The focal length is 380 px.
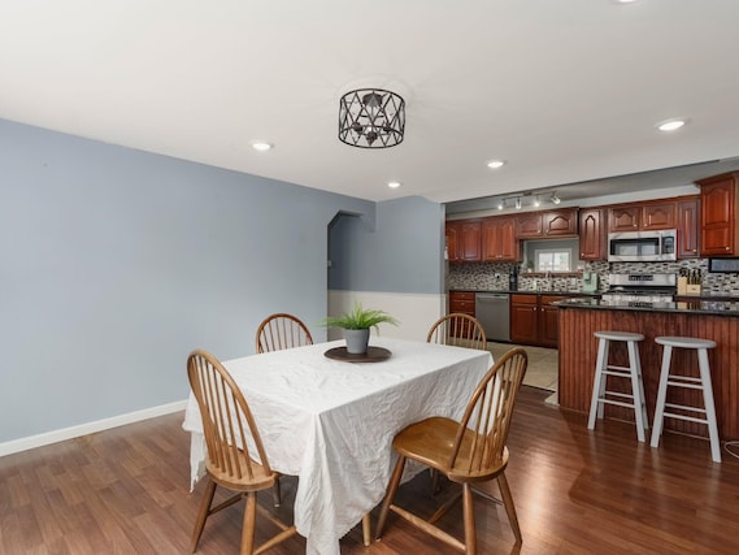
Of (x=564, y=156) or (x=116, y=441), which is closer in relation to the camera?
(x=116, y=441)

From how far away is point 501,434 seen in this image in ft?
5.03

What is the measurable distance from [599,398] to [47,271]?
13.8ft

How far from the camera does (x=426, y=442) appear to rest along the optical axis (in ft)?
5.49

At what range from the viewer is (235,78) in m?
1.94

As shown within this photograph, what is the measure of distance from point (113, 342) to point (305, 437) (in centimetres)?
230

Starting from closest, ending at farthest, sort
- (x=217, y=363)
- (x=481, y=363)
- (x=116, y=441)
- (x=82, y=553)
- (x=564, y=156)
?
(x=217, y=363)
(x=82, y=553)
(x=481, y=363)
(x=116, y=441)
(x=564, y=156)

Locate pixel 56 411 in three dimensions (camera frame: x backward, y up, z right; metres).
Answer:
(-2.63, -0.94, -2.20)

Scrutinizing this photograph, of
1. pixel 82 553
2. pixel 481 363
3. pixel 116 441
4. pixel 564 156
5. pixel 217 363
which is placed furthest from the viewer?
pixel 564 156

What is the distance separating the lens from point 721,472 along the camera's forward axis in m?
2.31

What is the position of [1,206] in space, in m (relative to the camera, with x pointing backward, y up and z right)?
(-2.43, 0.46, -2.39)

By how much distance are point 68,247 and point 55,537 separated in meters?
1.85

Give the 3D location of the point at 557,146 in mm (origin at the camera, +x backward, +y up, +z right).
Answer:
(-2998, 1024, 1467)

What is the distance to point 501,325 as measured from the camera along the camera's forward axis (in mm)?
6278

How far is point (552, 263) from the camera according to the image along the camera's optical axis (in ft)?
20.5

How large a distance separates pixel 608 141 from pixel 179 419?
3.99 metres

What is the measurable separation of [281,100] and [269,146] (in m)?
0.81

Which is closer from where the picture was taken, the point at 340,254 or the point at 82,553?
the point at 82,553

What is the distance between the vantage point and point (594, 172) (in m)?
3.47

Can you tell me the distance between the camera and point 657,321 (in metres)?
3.01

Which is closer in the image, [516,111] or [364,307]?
[516,111]

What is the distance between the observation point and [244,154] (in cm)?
317

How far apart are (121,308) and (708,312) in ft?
14.3
